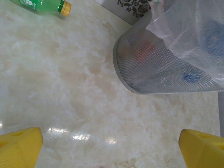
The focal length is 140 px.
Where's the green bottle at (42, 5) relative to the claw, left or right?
left
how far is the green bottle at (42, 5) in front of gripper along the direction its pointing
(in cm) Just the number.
25.5
